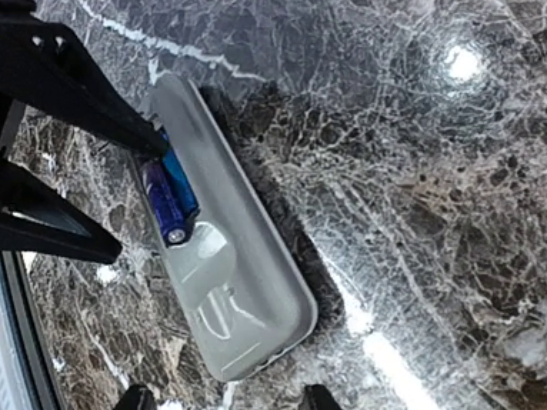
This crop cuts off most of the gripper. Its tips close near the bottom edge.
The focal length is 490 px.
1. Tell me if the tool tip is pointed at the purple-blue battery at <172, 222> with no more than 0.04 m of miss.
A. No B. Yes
B.
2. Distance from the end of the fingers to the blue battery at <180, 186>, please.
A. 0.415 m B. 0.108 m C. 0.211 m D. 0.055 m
B.
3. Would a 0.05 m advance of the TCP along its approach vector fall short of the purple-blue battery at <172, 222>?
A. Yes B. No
A.
